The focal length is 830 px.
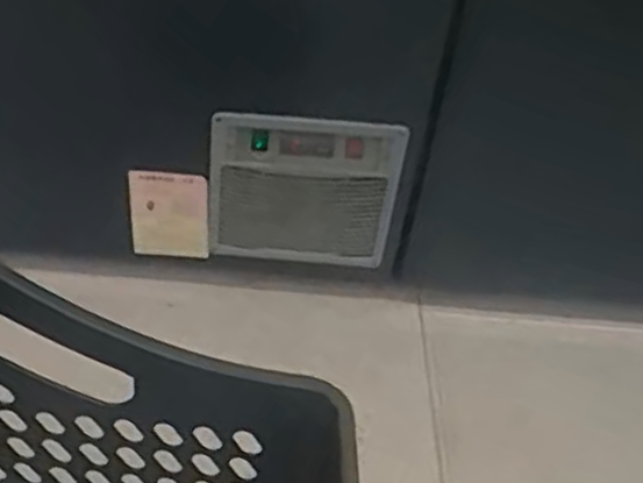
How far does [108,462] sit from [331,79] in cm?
69.9

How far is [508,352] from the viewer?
1439 millimetres

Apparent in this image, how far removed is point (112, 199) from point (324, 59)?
415 millimetres

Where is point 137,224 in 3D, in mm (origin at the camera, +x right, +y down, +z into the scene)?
(-298, -29, 1327)

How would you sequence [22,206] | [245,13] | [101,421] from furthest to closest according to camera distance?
1. [22,206]
2. [245,13]
3. [101,421]

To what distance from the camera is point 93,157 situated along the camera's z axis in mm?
1272

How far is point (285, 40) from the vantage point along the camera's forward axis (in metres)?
1.11

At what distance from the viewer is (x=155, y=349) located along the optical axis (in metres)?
0.56

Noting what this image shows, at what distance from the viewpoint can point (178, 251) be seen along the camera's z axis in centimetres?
134.3

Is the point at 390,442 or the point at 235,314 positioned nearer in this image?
the point at 390,442

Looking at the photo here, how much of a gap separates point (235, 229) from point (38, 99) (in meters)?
0.36

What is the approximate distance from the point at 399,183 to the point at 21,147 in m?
0.61

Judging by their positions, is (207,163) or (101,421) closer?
(101,421)

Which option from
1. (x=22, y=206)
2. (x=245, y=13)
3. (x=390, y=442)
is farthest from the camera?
(x=22, y=206)

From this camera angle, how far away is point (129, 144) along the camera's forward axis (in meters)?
1.24

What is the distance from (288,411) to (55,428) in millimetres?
182

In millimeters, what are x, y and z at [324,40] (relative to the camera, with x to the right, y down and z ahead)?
(4, -272, 1138)

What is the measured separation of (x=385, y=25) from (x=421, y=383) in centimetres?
53.2

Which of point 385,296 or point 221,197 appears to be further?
point 385,296

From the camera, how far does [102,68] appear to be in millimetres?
1199

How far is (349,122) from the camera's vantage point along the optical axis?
1201 millimetres

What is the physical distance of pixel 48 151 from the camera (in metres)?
1.30

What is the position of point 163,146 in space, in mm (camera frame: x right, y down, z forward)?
(-236, -142, 1226)
